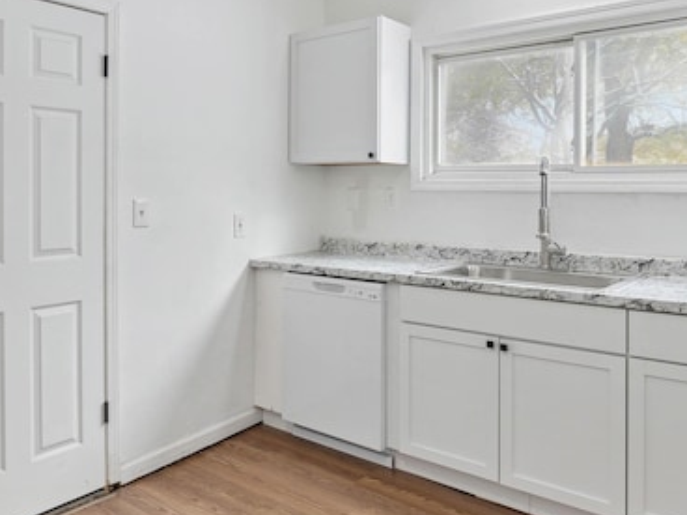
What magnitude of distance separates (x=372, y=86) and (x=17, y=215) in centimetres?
180

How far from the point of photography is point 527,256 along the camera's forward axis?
3.08 metres

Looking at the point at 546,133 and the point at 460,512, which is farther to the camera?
the point at 546,133

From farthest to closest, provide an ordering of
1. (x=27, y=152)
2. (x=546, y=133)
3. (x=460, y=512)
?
(x=546, y=133), (x=460, y=512), (x=27, y=152)

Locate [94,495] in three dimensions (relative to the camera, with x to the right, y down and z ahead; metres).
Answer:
(-1.04, 0.98, 2.60)

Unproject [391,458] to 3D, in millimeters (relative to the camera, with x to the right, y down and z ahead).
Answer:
(207, 911, 2975)

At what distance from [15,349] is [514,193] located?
232 centimetres

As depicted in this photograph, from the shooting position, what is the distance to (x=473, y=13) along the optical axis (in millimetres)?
3147

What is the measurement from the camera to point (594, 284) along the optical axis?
2806mm

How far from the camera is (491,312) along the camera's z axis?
2.56 meters

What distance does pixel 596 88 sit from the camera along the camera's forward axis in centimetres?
294

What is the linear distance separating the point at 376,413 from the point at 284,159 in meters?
1.47

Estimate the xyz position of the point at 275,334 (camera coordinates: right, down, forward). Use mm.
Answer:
(-367, 401, 3305)

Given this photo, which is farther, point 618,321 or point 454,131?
point 454,131

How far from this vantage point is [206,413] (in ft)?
10.3

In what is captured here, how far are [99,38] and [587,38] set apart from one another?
2180 millimetres

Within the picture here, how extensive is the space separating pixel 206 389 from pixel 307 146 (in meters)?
1.40

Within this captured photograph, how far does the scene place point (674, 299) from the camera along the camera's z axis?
2203 mm

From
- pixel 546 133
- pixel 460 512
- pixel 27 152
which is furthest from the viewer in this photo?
pixel 546 133

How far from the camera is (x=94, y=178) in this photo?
2471 mm

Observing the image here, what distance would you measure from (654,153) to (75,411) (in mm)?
2691

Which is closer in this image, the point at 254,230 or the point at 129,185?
the point at 129,185

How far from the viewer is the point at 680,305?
7.07ft
